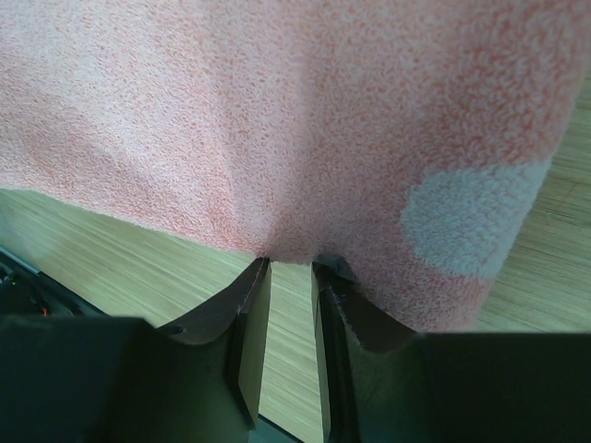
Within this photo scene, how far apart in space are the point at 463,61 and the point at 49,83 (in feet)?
0.53

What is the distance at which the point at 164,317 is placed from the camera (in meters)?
0.28

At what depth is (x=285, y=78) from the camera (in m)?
0.10

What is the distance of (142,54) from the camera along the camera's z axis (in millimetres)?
118

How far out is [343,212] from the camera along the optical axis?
11.2cm

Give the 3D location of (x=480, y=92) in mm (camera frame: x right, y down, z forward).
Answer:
(39, -27, 76)

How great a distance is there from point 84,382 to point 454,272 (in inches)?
3.84

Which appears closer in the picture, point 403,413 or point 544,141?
point 403,413

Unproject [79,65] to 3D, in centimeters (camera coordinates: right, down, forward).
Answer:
(-8.3, -6.0, 13.7)

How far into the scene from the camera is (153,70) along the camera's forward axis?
0.389 feet

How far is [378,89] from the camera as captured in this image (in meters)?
0.09

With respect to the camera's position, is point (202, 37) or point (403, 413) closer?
point (403, 413)

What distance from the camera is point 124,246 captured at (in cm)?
25.1

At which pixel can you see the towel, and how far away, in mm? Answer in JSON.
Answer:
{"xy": [277, 120], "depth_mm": 106}

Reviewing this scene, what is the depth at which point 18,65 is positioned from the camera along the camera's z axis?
0.510 ft

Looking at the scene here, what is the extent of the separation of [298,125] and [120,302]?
290 mm

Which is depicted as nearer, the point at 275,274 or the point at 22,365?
the point at 22,365

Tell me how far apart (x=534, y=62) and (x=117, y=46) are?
4.86 inches
